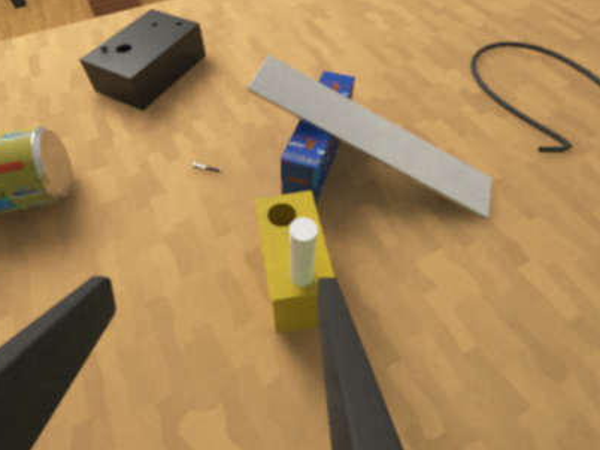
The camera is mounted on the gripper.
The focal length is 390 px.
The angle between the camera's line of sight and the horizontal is 56 degrees.
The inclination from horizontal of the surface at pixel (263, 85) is 20 degrees.
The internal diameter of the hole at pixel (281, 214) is 2.3 centimetres.
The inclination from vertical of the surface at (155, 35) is 90 degrees.
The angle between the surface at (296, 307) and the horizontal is 90 degrees.
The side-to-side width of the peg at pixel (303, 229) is 1.6 centimetres.
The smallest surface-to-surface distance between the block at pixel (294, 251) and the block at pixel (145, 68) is 24.4 centimetres.
